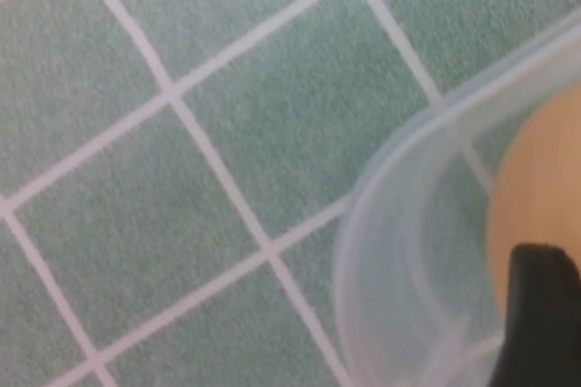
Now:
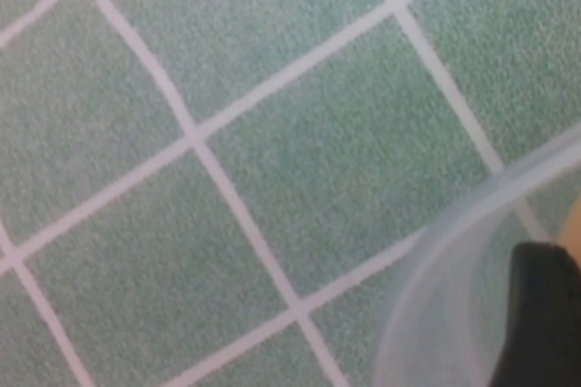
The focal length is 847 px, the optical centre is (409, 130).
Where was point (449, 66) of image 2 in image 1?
[403, 25]
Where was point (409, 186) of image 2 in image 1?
[368, 134]
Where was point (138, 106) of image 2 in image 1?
[119, 66]
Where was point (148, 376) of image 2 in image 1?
[131, 313]
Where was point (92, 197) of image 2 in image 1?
[77, 151]
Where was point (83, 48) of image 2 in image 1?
[65, 12]
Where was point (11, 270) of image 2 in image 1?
[2, 220]
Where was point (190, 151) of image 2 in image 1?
[168, 106]
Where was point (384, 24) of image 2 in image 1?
out of view
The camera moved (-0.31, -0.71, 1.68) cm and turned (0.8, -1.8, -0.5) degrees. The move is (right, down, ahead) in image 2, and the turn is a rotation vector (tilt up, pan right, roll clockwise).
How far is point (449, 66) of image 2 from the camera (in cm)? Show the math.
Match in image 1: (403, 25)
Lens distortion: small
Without the rotation = (403, 25) rotated by (-0.8, 1.8, 0.5) degrees = (430, 37)
Shift in y = 37 − 66 = -29 px
Pixels from centre = 37 − 130 = -93 px
Depth = (focal length × move down − pixels from centre × move ahead) ÷ shift = (847 × (-0.71) − (-93) × 1.68) ÷ (-29) = (-601.37 − (-156.24)) ÷ (-29) = -445.13 ÷ (-29) = 15.3 cm
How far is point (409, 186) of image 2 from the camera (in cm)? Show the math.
Match in image 1: (368, 134)
Lens distortion: small
Without the rotation = (368, 134) rotated by (-0.8, 1.8, 0.5) degrees = (395, 146)
Shift in y = 146 − 186 = -40 px
Pixels from centre = 146 − 130 = 16 px
Depth = (focal length × move down − pixels from centre × move ahead) ÷ shift = (847 × (-0.71) − 16 × 1.68) ÷ (-40) = (-601.37 − 26.88) ÷ (-40) = -628.25 ÷ (-40) = 15.7 cm
